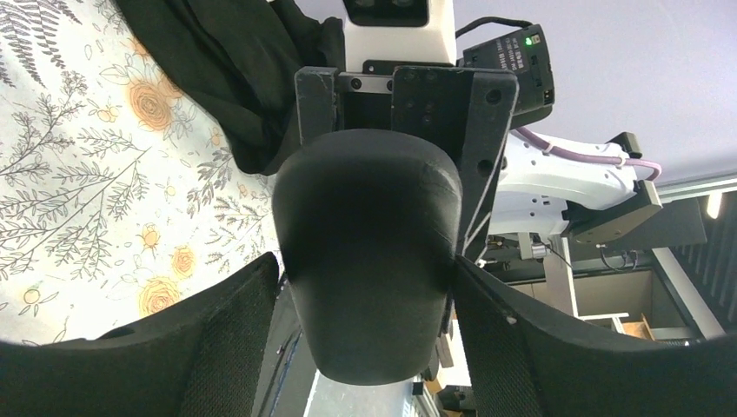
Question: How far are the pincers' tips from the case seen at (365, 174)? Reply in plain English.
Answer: Measured from the fingertips, the case seen at (365, 174) is 5.2 cm away.

